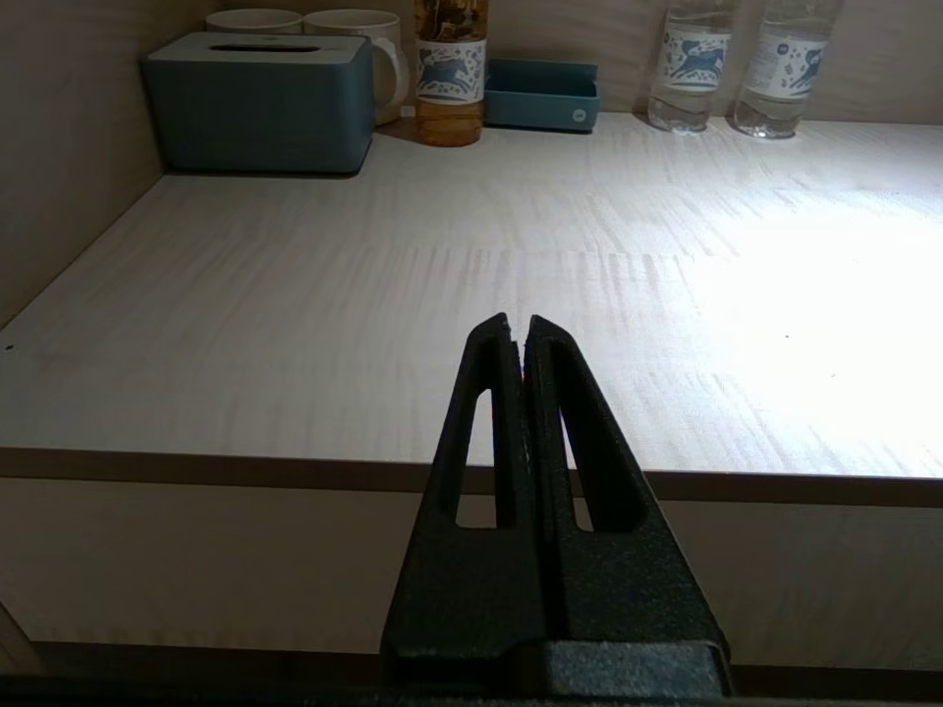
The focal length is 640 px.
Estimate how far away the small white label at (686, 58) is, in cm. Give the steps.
Actual size ≈ 5.6 cm
Edge pixels: (661, 54), (723, 66)
Apparent size = √((723 − 661)² + (66 − 54)²) = 63 px
Distance = focal length × actual size ÷ apparent size = 640 × 5.6 ÷ 63 = 56.9 cm
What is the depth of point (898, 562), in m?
0.303
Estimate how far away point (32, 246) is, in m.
0.353
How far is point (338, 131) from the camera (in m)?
0.464
